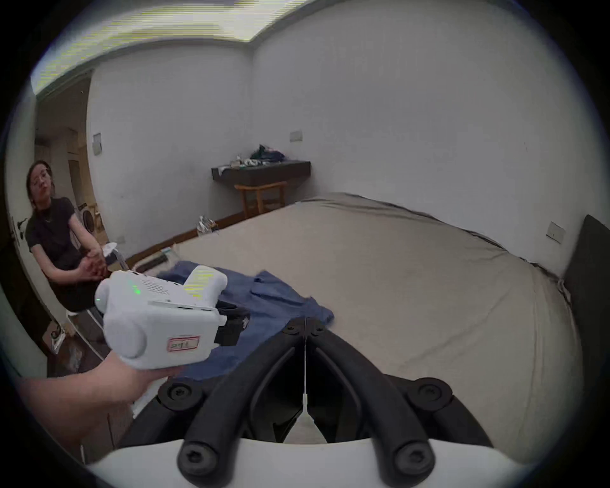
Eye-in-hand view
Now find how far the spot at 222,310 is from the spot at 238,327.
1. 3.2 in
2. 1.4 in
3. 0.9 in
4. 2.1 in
2
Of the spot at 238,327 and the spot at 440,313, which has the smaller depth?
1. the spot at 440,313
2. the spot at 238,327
2
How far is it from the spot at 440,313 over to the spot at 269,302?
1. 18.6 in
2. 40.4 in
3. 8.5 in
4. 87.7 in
1
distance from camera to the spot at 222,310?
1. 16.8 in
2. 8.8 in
2
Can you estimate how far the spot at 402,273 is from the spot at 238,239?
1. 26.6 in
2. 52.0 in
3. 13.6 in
1
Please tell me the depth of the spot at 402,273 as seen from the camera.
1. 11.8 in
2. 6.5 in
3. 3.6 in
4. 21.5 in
4
